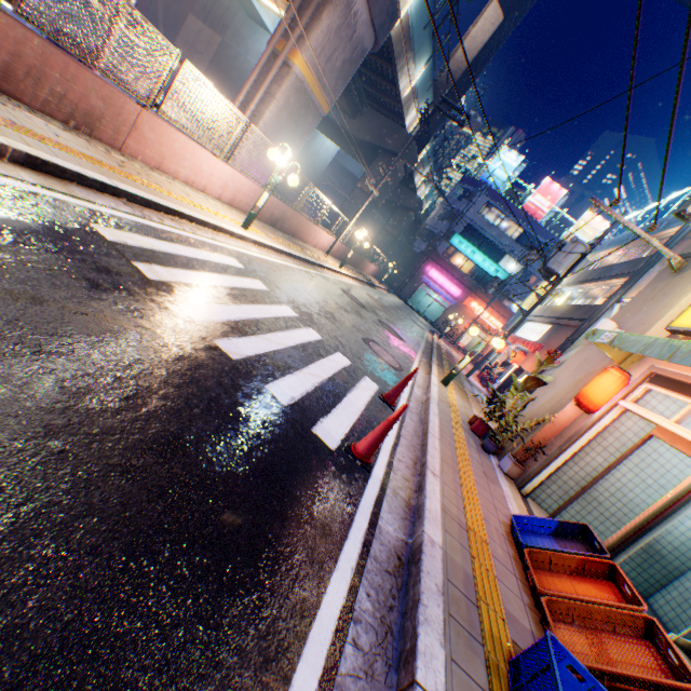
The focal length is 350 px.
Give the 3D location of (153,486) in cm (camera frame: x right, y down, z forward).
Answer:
(-116, 85, 209)

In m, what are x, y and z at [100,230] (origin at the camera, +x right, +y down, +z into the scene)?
(-3.06, -1.44, 4.32)

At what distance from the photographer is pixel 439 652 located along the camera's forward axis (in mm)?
2242

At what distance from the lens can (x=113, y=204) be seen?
5.24 m

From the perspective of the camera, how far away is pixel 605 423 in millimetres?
6203

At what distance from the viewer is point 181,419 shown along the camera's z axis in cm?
268

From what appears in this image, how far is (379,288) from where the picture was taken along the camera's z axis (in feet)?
102

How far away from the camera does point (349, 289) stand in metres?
16.1

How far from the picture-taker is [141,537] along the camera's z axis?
1.83 metres

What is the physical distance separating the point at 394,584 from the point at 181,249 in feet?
18.0

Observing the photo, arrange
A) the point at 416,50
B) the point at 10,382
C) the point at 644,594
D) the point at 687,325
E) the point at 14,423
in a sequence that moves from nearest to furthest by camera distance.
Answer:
1. the point at 14,423
2. the point at 10,382
3. the point at 687,325
4. the point at 644,594
5. the point at 416,50

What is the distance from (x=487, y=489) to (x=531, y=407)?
11.1ft

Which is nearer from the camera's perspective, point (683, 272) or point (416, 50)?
point (683, 272)

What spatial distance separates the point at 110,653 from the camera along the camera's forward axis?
4.60 ft

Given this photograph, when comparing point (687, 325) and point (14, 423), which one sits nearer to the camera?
point (14, 423)

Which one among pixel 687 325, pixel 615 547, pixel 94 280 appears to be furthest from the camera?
pixel 687 325

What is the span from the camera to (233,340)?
431 cm

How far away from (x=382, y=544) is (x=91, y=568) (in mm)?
2225

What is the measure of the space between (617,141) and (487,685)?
4131 inches

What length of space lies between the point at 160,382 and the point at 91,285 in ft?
4.33

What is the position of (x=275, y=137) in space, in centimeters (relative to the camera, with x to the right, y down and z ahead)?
(-258, -770, 1280)

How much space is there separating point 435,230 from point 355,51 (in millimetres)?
30752

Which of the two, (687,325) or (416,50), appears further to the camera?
(416,50)
